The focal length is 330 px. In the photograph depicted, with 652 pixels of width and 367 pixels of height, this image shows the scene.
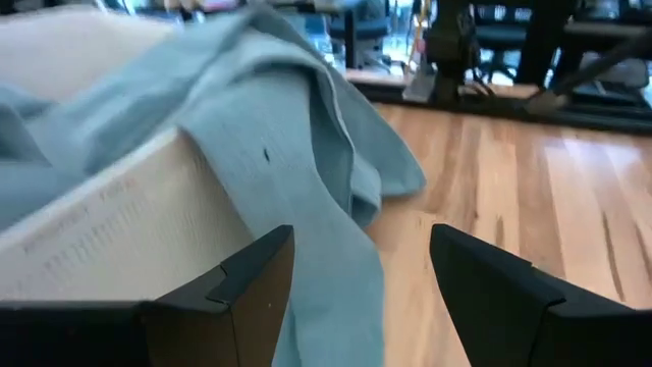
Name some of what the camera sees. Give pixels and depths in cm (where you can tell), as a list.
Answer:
- cloth (275, 133)
- bin wall (92, 234): 16.0 cm

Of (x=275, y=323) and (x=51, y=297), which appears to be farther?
(x=51, y=297)

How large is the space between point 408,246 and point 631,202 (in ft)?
1.07

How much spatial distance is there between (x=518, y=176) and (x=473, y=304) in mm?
518

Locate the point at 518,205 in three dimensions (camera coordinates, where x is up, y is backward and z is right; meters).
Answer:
(-0.026, -0.470, 0.271)

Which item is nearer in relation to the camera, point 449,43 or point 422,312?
point 422,312

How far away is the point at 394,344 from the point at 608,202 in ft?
1.25

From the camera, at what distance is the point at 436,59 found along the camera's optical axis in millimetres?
592

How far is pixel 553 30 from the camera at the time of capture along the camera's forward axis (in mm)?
741

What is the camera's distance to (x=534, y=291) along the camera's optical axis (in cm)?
6.2

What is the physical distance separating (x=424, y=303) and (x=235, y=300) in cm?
33.4

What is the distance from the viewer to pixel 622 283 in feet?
1.15

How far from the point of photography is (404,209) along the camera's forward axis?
18.76 inches

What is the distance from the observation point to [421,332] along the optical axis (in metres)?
0.33

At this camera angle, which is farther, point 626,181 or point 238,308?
point 626,181

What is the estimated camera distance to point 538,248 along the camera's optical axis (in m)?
0.41

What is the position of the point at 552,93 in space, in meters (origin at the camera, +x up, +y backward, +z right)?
(0.187, -0.650, 0.445)

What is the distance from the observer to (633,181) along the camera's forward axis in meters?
0.49
